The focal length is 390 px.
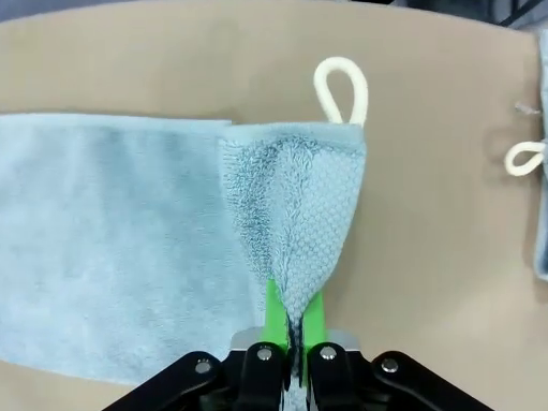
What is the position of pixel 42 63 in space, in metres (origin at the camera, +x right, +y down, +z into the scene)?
(-0.150, -0.090, 0.208)

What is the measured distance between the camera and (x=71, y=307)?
0.233 meters

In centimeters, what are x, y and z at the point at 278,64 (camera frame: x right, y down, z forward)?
(0.2, -8.0, 21.2)

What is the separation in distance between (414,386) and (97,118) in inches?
8.45

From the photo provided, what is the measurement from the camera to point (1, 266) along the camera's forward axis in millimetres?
228

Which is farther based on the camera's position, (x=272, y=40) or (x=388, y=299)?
(x=388, y=299)

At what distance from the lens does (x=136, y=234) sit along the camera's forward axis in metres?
0.226

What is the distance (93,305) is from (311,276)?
0.567ft

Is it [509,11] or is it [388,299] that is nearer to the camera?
[388,299]

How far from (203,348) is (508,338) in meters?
0.223

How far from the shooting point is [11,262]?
0.228 m

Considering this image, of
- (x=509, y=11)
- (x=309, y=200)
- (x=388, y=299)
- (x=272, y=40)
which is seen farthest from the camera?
(x=509, y=11)

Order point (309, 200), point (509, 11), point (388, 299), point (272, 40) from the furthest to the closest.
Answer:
point (509, 11) → point (388, 299) → point (272, 40) → point (309, 200)

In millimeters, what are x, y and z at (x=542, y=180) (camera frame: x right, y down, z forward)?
(186, -17, 225)

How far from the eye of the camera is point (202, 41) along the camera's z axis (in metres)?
0.209

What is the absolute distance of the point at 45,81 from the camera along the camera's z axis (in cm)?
21.0

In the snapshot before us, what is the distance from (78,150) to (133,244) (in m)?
0.067

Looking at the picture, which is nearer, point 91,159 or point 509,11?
point 91,159

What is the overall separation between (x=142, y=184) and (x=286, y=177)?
0.120 metres

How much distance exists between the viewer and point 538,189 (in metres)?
0.226

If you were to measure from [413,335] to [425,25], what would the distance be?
7.92 inches

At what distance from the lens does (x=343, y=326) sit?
0.239 metres

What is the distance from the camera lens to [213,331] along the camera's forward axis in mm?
237
